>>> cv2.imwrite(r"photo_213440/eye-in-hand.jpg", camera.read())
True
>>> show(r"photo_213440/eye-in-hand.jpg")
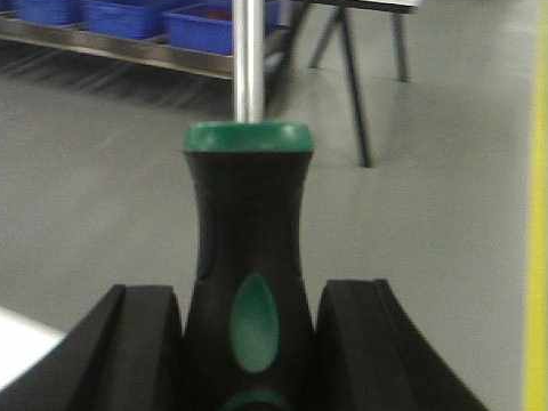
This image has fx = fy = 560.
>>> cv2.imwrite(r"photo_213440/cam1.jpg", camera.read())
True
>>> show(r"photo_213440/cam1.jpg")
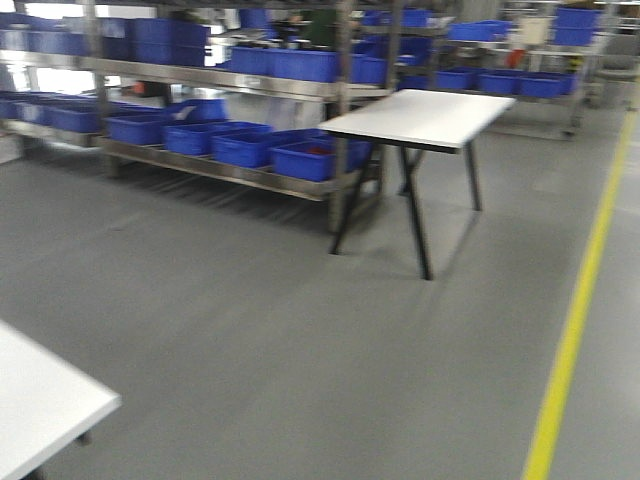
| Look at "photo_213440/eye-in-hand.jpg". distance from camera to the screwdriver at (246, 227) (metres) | 0.10 |
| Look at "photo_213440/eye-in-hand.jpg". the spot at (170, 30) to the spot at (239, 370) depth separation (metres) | 2.36 |
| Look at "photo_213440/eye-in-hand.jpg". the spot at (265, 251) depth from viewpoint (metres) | 0.10 |
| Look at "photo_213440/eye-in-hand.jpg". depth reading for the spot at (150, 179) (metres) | 2.23 |
